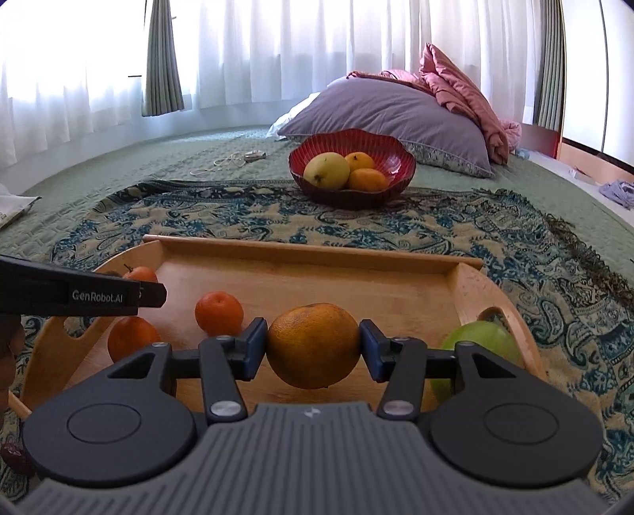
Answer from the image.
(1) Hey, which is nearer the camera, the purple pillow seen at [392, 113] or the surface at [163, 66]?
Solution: the purple pillow seen at [392, 113]
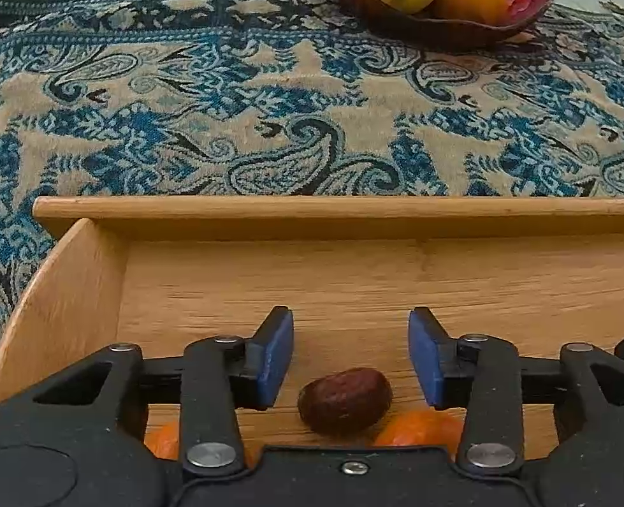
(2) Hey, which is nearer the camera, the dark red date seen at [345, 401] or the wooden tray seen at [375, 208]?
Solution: the dark red date
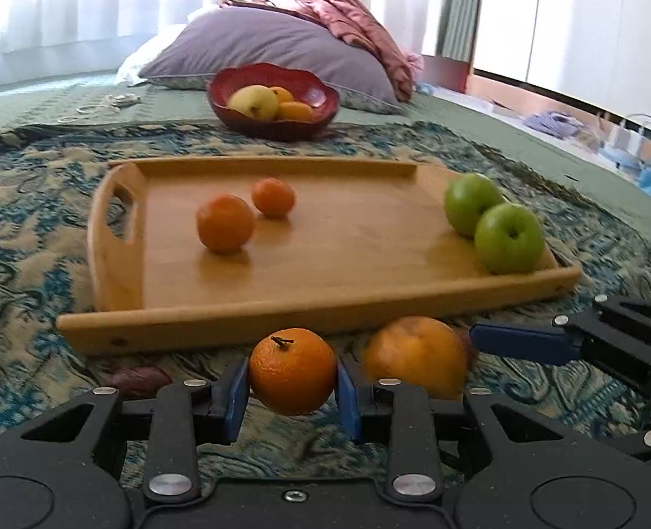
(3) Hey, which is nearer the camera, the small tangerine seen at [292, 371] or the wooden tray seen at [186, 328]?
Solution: the small tangerine
